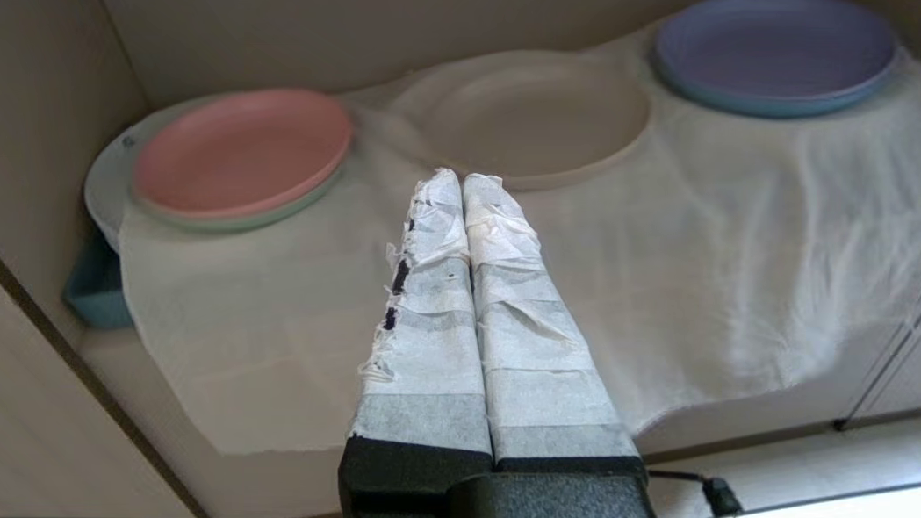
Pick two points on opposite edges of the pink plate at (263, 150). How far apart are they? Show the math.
Real span ≈ 19.3 cm
Endpoints: (135, 174), (350, 135)
Span in pixels = √((350 - 135)² + (174 - 135)²) = 219 px
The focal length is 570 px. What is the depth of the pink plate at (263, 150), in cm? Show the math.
Distance from the camera = focal length · real span / span in pixels = 570 · 19.3 / 219 = 50.2 cm
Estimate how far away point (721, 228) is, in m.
0.470
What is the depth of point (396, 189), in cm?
50.1
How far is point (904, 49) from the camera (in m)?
0.528
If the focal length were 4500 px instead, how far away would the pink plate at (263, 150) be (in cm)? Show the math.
Distance from the camera = focal length · real span / span in pixels = 4500 · 19.3 / 219 = 396.6 cm
